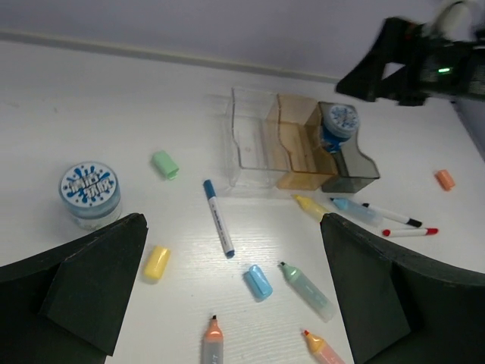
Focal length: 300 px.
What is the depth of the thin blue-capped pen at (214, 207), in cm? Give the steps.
True size ≈ 12.3 cm
Edges: (205, 180), (231, 257)
Size in pixels = √((231 - 205)² + (257 - 180)²) = 81 px
Depth = focal length · true size / size in pixels = 300 · 12.3 / 81 = 45.6 cm
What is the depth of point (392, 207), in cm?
55.6
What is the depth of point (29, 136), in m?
0.417
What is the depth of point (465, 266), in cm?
53.9
